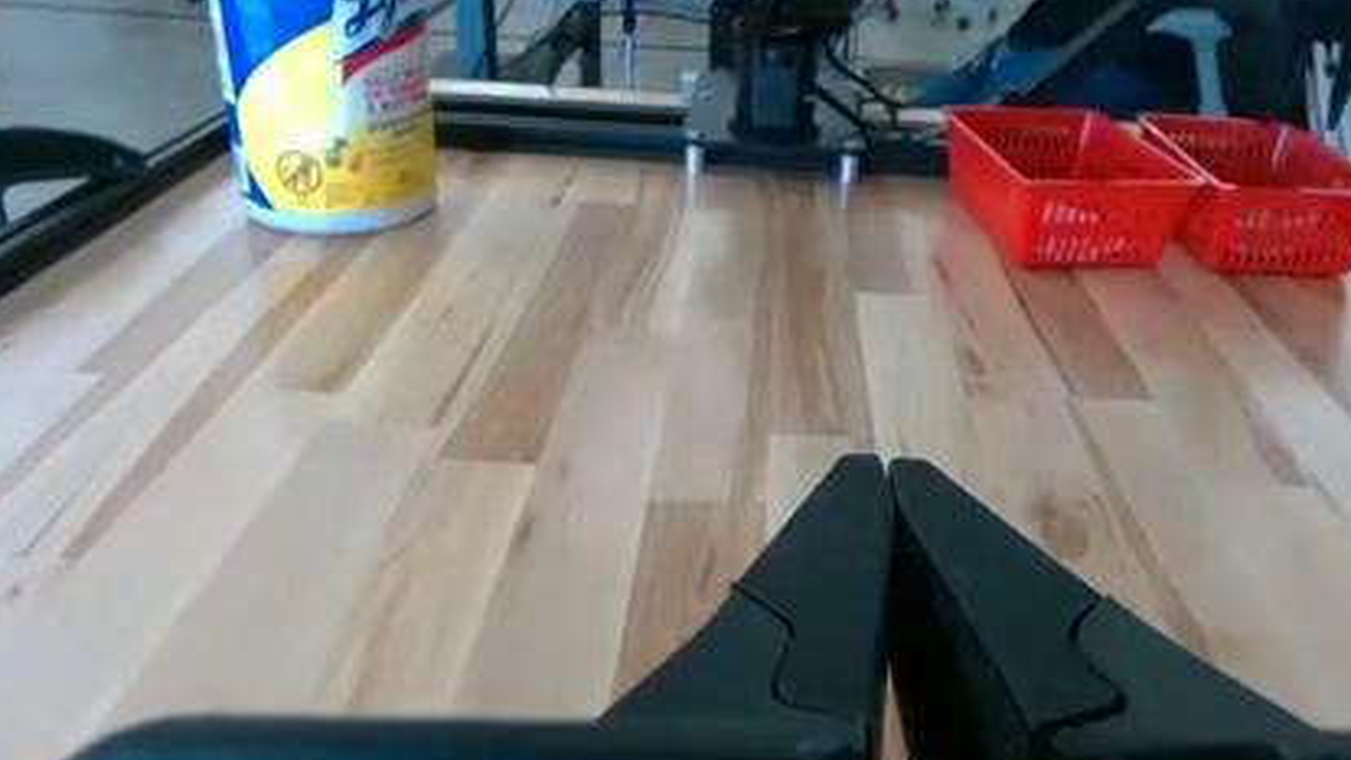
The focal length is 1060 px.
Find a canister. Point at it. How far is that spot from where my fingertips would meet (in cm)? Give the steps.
Where the fingertips would meet: pixel (902, 522), depth ≈ 11.0 cm
Canister: pixel (314, 17), depth ≈ 53.3 cm
Forward = object depth − fingertip depth = 53.3 − 11.0 = 42.3 cm
Right of the fingertips ≈ -25.9 cm
Down from the fingertips ≈ -18.1 cm
Total distance = √(forward² + right² + down²) = √(42.3² + (-25.9)² + (-18.1)²) = 52.8 cm
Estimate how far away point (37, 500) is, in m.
0.37
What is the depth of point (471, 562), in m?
0.35
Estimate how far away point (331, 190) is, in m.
0.57
